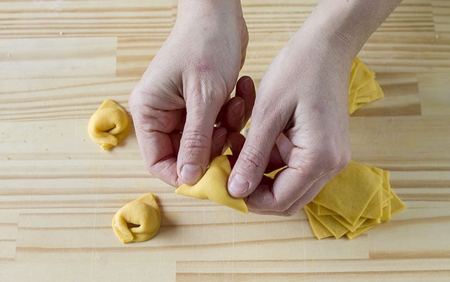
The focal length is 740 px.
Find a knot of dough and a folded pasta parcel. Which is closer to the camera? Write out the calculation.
Knot of dough: pixel (109, 125), depth ≈ 59.0 cm
Folded pasta parcel: pixel (214, 186), depth ≈ 49.1 cm
Comparison: 49.1 < 59.0
Answer: folded pasta parcel
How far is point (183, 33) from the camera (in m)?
0.517
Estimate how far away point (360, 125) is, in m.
0.606
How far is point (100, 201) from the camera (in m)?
0.591
